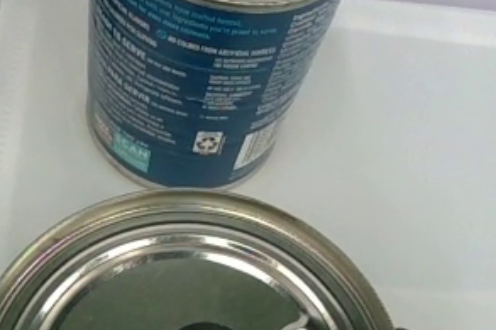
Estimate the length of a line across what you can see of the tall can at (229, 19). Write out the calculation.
True size ≈ 7.8 cm
Opposite edges: (90, 18), (331, 20)
Apparent size = √((331 − 90)² + (20 − 18)²) = 241 px
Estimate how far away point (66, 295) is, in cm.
11.9
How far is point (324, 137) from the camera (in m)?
0.299
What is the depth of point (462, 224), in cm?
28.8
